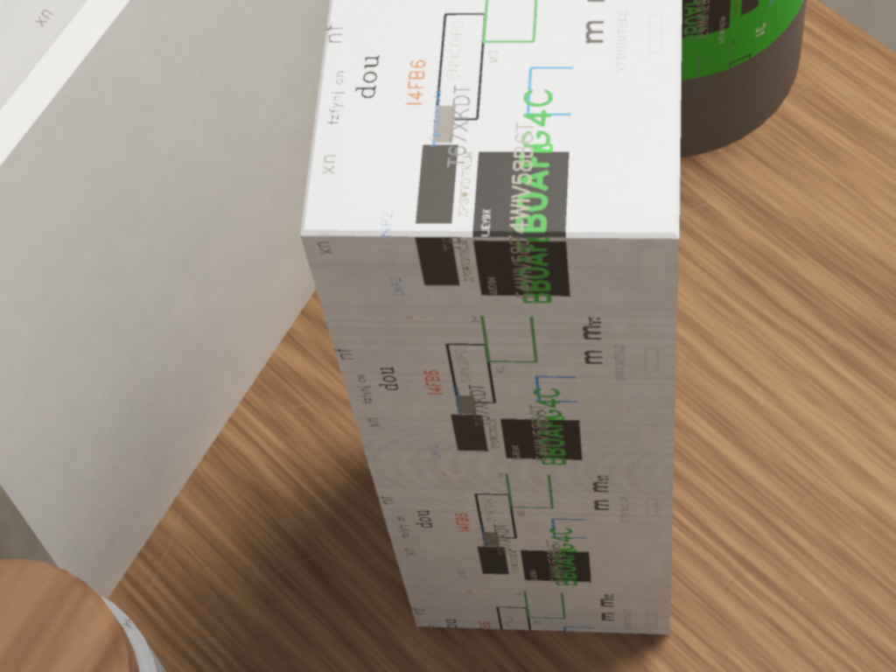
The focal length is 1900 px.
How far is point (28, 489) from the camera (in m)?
0.471
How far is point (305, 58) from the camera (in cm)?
51.3
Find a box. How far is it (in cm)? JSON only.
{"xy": [507, 297], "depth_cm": 36.5}
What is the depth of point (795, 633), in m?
0.513
